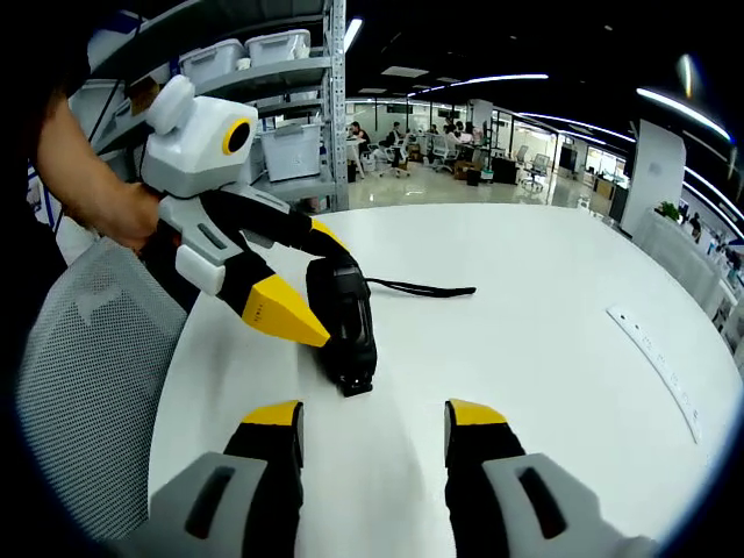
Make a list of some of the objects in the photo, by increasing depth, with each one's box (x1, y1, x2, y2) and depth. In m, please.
1. gray plastic storage bin: [260, 123, 321, 181], 0.940 m
2. gray plastic storage bin: [238, 136, 266, 185], 1.030 m
3. office chair: [525, 153, 550, 191], 4.094 m
4. office chair: [375, 134, 410, 178], 4.130 m
5. office chair: [431, 135, 457, 173], 4.338 m

